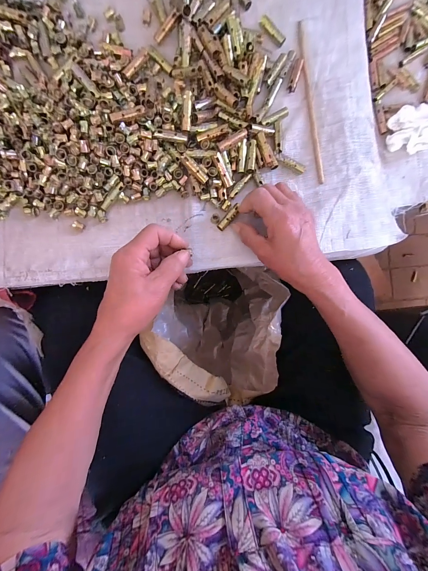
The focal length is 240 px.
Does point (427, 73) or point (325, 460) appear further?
point (427, 73)

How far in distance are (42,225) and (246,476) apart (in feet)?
1.204

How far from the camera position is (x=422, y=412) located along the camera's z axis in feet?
0.861

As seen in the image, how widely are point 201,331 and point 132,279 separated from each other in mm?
345

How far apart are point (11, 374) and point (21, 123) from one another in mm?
323

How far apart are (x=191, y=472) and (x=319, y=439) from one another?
193mm

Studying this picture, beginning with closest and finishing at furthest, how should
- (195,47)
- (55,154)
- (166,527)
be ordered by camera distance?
(166,527), (55,154), (195,47)

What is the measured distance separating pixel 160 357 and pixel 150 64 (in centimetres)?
38.7

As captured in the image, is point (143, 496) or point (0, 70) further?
point (0, 70)

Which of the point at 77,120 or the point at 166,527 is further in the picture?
the point at 77,120

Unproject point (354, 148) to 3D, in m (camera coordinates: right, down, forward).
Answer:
(0.190, -0.186, 0.325)

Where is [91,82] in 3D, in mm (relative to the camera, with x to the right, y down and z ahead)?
(-145, -240, 284)

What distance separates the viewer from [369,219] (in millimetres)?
330

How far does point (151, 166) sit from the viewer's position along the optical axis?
30.0 centimetres

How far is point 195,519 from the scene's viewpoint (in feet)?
0.682

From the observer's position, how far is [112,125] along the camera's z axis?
28.5cm

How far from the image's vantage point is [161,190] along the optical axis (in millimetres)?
310

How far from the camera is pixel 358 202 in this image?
1.070 ft

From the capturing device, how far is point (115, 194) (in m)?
0.301

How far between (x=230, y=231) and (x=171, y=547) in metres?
0.316

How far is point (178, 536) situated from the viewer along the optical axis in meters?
0.200

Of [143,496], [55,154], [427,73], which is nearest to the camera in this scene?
[143,496]

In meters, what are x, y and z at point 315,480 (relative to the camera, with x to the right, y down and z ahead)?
(0.098, 0.187, 0.230)
